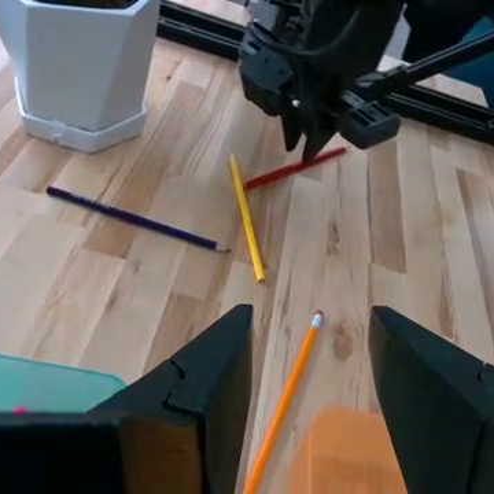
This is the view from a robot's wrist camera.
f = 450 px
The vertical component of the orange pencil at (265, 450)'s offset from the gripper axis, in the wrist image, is seven inches down.
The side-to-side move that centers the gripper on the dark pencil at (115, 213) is six inches to the left.
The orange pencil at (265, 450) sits twelve inches from the camera.
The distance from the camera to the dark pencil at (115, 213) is sixteen inches.
